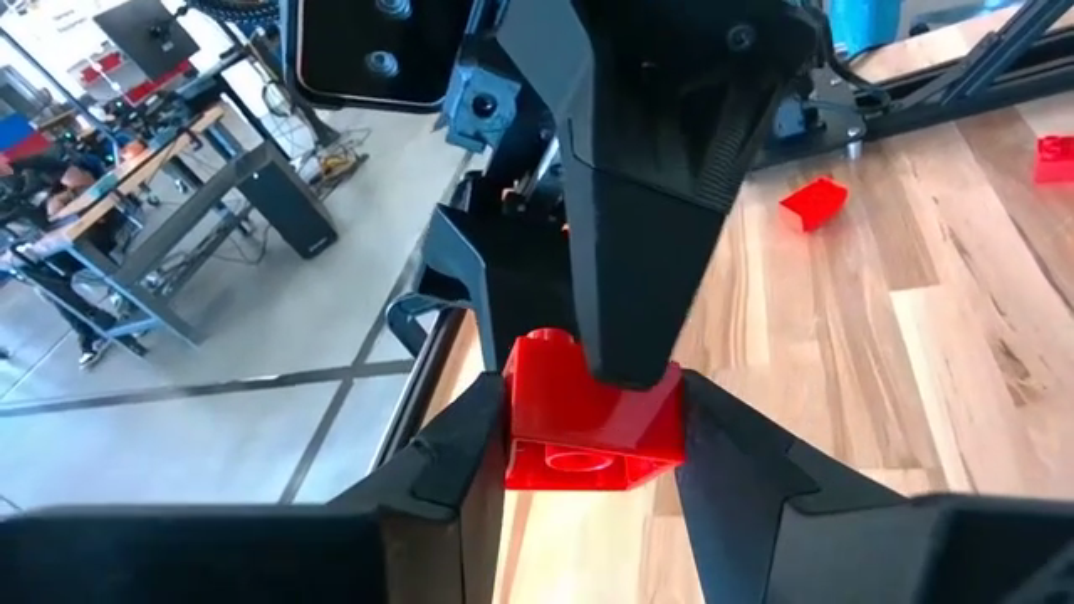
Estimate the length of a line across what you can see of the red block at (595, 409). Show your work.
Actual size ≈ 3.0 cm
Endpoints: (510, 409), (680, 409)
Size in the image = 680 - 510 = 170 px
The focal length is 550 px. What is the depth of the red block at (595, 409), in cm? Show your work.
Distance from the camera = focal length · actual size / size in the image = 550 · 3.0 / 170 = 9.7 cm
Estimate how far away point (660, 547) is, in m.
0.35
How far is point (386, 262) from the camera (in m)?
2.89
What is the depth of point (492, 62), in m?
0.14
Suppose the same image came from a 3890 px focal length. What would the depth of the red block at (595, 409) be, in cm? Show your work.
Distance from the camera = focal length · actual size / size in the image = 3890 · 3.0 / 170 = 68.6 cm
